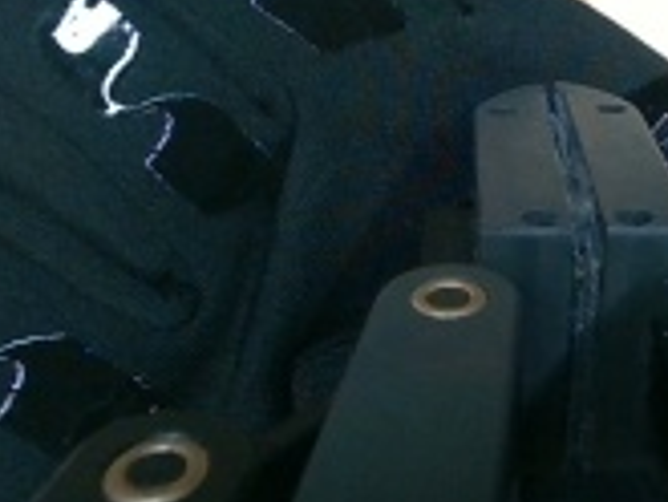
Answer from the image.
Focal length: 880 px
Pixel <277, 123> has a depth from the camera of 4.3 in.
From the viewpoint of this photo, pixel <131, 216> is 4.3 in away.
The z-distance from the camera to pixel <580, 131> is 3.7 in.
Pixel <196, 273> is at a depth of 4.2 in.
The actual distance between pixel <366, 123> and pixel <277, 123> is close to 0.4 in.
